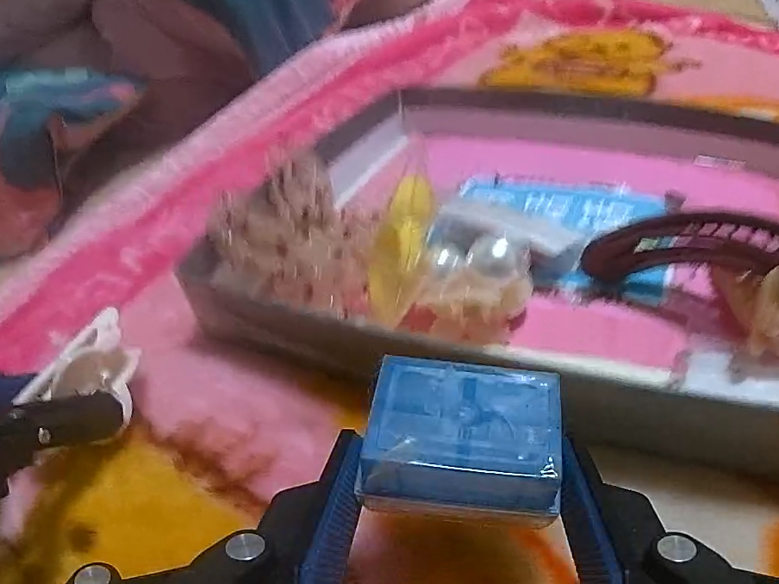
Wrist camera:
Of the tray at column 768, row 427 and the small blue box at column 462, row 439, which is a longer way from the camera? The tray
